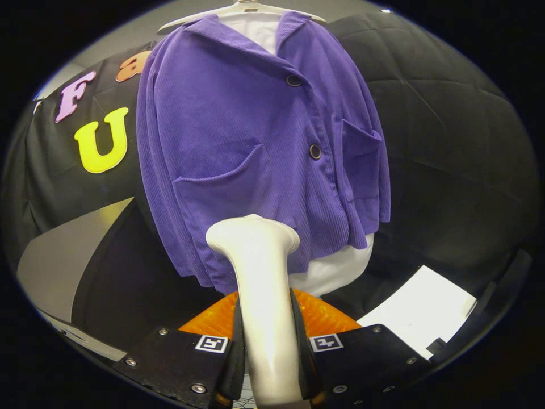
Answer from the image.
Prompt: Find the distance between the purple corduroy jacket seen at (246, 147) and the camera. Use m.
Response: 0.220 metres

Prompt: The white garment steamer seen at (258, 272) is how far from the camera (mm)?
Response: 124 millimetres

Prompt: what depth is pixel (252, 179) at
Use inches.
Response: 9.0 inches

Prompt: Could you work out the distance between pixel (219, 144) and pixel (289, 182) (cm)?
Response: 10.3 centimetres

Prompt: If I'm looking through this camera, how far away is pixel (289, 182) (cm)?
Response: 23.6 centimetres

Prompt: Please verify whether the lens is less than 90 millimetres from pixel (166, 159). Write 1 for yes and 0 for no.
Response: 0

